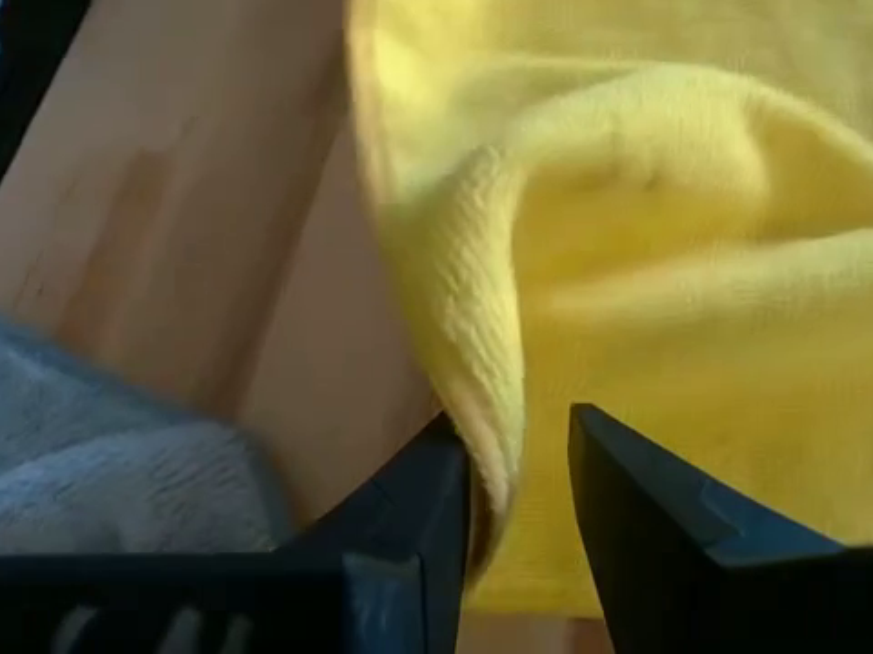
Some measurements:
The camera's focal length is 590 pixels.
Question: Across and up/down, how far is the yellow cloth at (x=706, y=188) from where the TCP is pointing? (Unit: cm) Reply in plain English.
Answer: 4.3 cm to the right and 3.9 cm up, then it's aligned.

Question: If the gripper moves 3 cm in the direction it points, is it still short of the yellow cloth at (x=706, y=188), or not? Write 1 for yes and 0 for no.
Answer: 1

